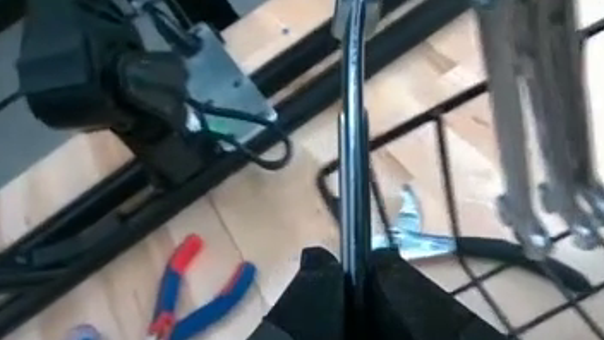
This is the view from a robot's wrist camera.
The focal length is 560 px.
What's the range from the camera to the slim silver wrench at 354,124, in inches? A rough figure will do. Digits only.
4
What's the range from the camera to the spot at pixel 270,289, in inches? A rough figure will do. Digits only.
15
What's the range from the camera to the spot at pixel 60,275, in inches? A rough figure will do. Digits only.
17
What's the range from the camera to the spot at pixel 36,88, in inches? A rough figure will do. Digits only.
14
What's the range from the camera to the spot at pixel 393,268, in inches? A rough figure will do. Digits only.
4
What's the range from the camera to the spot at pixel 314,42, in inches? A rough figure will do. Digits only.
20
